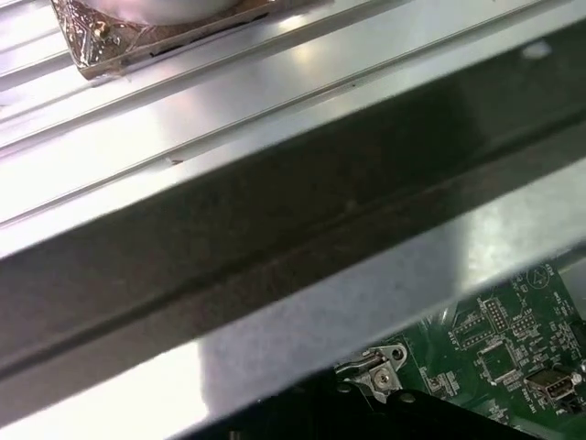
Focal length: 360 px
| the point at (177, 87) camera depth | 22 cm |
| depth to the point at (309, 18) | 22 cm |
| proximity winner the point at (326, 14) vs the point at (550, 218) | the point at (550, 218) |
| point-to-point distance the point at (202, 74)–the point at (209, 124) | 3 cm |
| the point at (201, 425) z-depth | 3 cm |
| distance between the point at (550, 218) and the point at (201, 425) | 4 cm |
